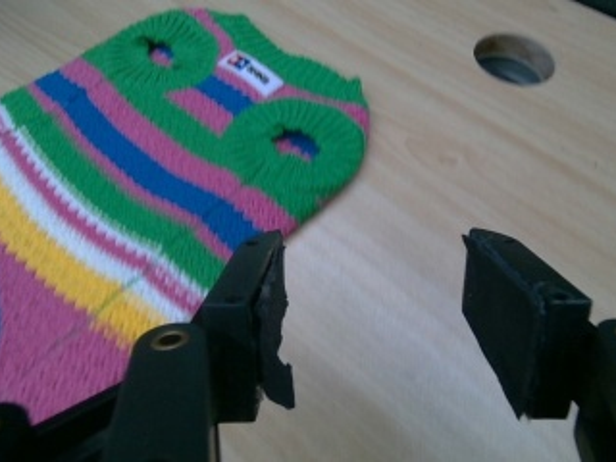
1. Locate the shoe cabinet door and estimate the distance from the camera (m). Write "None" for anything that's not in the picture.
None
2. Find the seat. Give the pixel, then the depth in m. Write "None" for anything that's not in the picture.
None
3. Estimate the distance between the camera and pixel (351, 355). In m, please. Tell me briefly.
Maybe 0.159 m.
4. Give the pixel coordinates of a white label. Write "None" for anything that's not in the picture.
(249, 68)
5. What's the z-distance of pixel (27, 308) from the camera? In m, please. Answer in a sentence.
I'd say 0.169 m.
